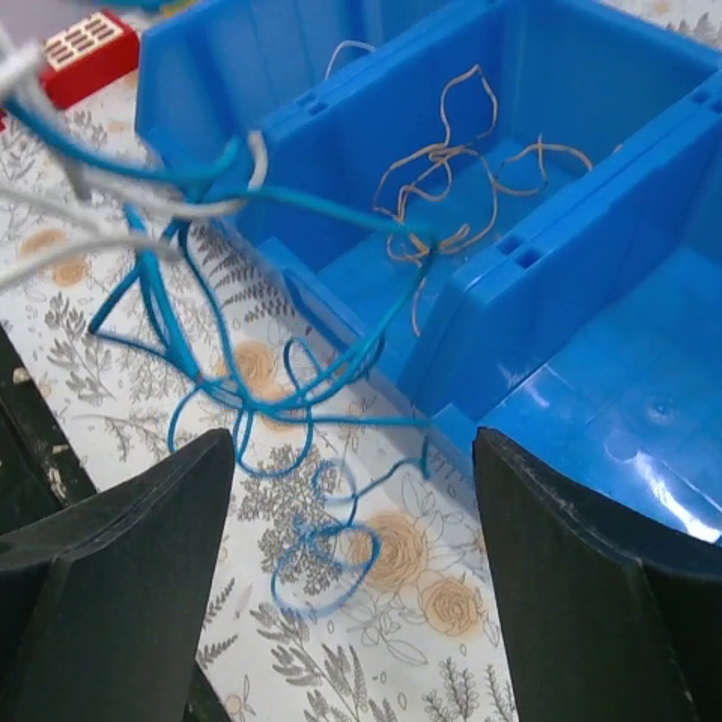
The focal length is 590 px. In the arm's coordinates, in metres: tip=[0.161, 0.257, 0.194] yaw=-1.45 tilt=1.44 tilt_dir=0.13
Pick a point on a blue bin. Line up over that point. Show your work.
Blue bin: at (659, 357)
Spot straight below the gripper: (404, 594)
Offset right in the image ~ 0.155 m
Offset up in the image ~ 0.125 m
Image right, in the arm's axes = (cos(yaw), sin(yaw)) = (cos(-1.45), sin(-1.45)) = (0.121, -0.993)
Image up, in the arm's axes = (-sin(yaw), cos(yaw)) = (0.993, 0.121)
Move = offset right * image right + offset up * image up = 0.155 * (0.121, -0.993) + 0.125 * (0.993, 0.121) = (0.143, -0.139) m
Goal = tip + move = (0.161, 0.257) + (0.143, -0.139) = (0.304, 0.118) m
Length of the move = sqrt(0.143**2 + (-0.139)**2) = 0.199 m
Lined up to begin with (within 0.02 m)? 0.199 >= 0.02, so no
